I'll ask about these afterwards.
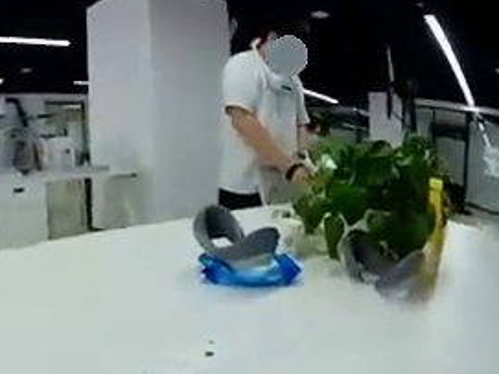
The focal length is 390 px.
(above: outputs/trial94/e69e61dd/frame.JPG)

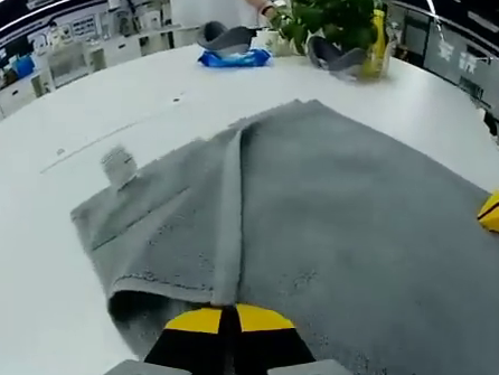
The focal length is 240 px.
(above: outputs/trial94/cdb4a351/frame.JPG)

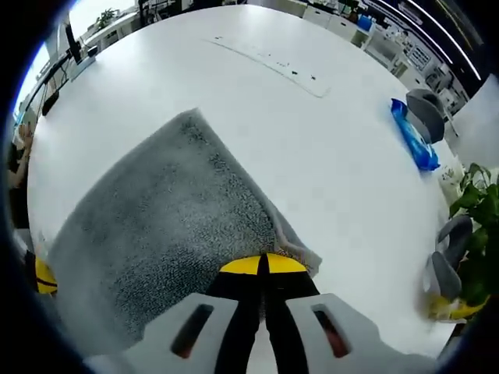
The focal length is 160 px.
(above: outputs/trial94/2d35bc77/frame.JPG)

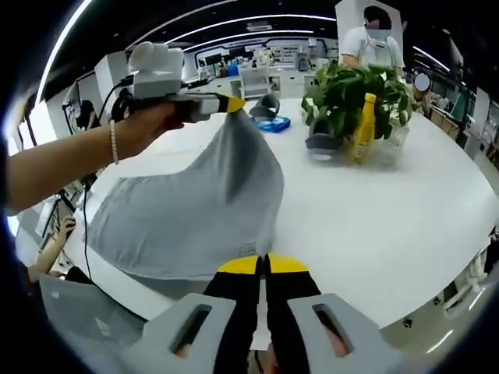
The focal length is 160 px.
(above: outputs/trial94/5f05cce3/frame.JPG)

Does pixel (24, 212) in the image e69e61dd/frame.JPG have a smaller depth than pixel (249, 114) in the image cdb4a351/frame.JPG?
No

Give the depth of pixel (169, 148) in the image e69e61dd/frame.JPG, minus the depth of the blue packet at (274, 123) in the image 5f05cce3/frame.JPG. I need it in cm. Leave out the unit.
267

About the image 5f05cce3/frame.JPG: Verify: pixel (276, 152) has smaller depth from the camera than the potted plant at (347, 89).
No

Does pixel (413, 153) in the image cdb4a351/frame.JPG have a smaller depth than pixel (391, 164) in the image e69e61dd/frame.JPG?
Yes

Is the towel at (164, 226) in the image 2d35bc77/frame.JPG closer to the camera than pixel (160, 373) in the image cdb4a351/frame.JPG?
No

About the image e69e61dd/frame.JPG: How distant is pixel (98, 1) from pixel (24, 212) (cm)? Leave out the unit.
264

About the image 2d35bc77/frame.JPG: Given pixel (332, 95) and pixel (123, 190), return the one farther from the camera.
pixel (332, 95)

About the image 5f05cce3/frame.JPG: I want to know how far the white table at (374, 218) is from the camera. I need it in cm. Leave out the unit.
29

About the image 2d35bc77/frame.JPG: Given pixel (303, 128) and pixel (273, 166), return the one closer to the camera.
pixel (273, 166)

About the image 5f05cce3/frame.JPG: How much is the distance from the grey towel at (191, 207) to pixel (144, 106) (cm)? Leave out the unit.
26

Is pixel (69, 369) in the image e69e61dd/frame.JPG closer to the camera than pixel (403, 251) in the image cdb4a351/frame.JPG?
No

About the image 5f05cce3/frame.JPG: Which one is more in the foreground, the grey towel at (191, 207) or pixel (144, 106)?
pixel (144, 106)

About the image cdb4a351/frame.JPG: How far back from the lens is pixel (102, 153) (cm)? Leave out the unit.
25

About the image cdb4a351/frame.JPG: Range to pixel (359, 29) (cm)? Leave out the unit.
47

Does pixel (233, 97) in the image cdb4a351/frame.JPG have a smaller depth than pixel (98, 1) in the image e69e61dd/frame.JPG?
Yes

